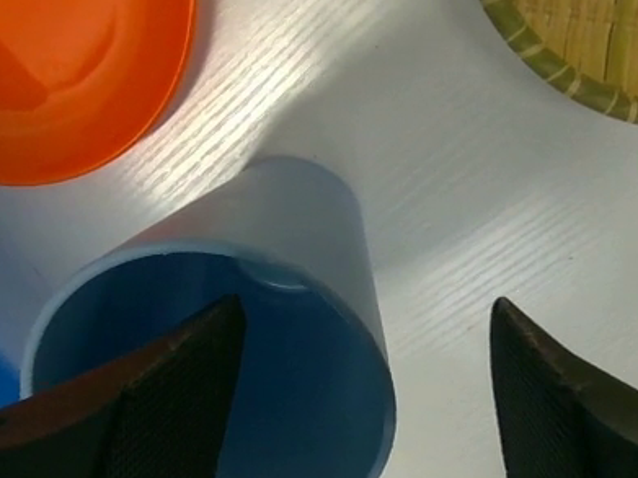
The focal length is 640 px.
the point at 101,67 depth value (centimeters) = 24.6
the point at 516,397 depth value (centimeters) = 10.7
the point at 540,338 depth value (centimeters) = 10.9
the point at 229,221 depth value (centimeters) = 15.2
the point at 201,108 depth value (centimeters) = 25.5
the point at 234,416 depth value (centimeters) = 20.9
